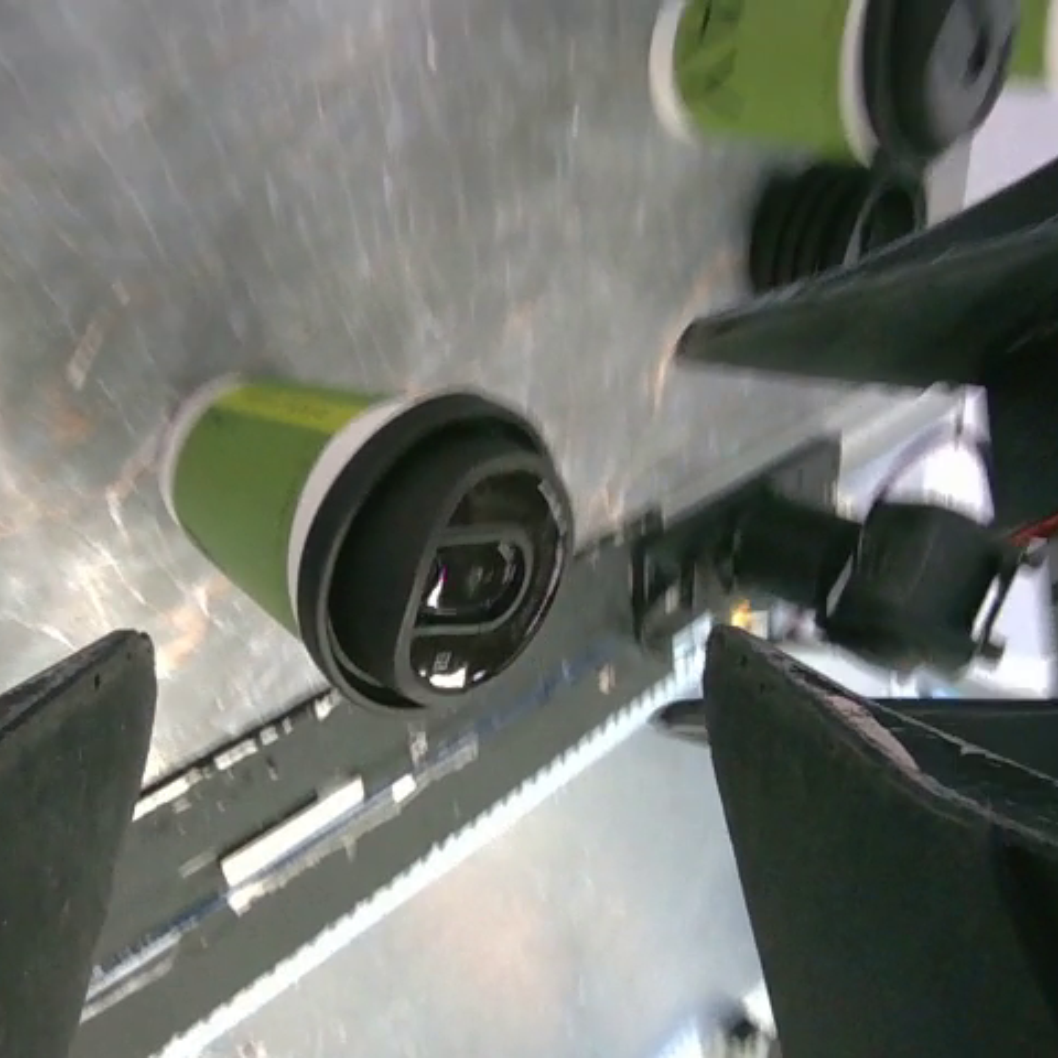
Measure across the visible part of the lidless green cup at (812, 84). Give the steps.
Real size ≈ 13.4 cm
Opposite edges: (651, 84), (1001, 84)
Size in the image = 1001 - 651 = 350 px
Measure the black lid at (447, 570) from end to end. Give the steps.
Real size ≈ 7.1 cm
Opposite edges: (382, 683), (526, 436)
Size in the image = √((526 - 382)² + (683 - 436)²) = 286 px
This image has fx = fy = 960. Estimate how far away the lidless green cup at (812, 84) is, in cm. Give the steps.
Depth = focal length × real size / size in the image = 960 × 13.4 / 350 = 36.8 cm
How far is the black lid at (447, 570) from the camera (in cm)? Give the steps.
Depth = focal length × real size / size in the image = 960 × 7.1 / 286 = 23.8 cm
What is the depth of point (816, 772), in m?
0.104
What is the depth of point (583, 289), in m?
0.421
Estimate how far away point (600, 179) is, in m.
0.409
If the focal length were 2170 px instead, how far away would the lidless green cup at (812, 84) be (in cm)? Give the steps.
Depth = focal length × real size / size in the image = 2170 × 13.4 / 350 = 83.1 cm
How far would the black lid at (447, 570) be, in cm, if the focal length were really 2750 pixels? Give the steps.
Depth = focal length × real size / size in the image = 2750 × 7.1 / 286 = 68.3 cm
